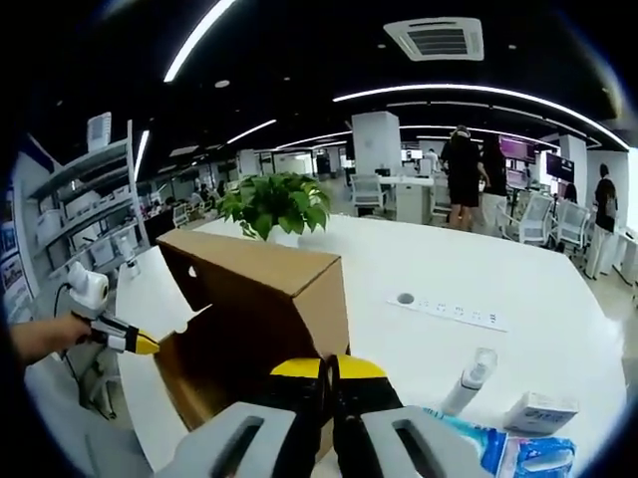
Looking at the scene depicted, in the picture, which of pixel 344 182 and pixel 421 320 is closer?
pixel 421 320

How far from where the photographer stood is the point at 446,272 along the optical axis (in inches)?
20.87

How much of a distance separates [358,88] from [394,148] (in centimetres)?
221.9

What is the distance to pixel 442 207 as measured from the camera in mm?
2652

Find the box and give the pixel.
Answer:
[269,289]

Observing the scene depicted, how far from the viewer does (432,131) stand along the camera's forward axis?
16.437 ft

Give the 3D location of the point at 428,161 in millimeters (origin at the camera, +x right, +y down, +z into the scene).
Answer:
(2513, -2376, 4496)

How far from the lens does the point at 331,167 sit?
561.0 centimetres

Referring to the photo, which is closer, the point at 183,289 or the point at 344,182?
the point at 183,289

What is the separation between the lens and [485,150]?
1.759 meters

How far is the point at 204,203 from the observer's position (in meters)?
4.886

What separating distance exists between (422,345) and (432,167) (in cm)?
543.1

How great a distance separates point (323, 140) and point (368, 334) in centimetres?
602.0

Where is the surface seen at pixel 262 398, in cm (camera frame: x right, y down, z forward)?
(-2.4, 5.2, 6.1)

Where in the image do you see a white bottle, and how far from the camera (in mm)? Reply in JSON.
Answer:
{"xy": [469, 380], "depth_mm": 161}

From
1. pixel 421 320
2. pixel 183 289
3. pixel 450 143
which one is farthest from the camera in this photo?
pixel 450 143

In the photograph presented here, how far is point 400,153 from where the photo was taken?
512.0 cm

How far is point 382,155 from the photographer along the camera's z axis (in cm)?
490.8

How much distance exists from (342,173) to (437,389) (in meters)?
5.904
